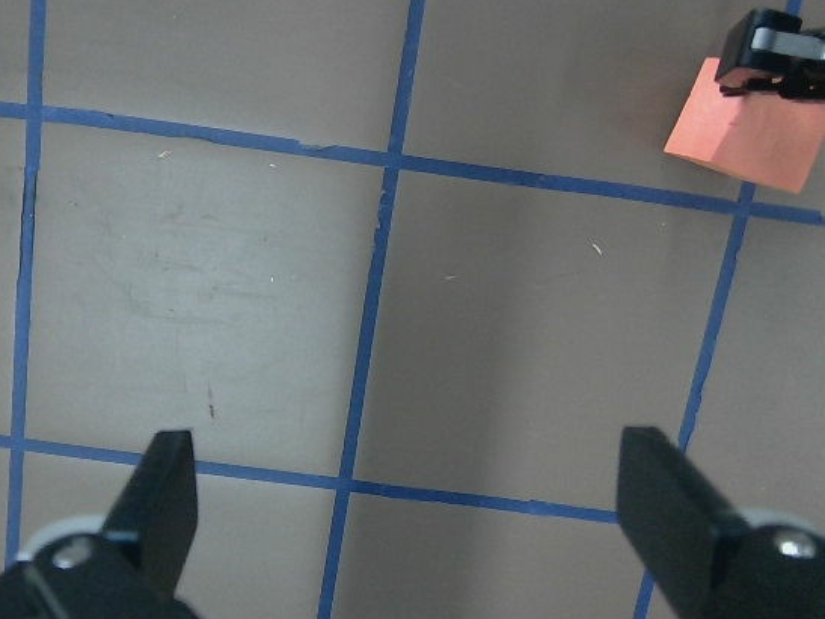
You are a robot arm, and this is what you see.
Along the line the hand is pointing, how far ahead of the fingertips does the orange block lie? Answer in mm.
269
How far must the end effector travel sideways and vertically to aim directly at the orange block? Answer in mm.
right: 214; up: 62
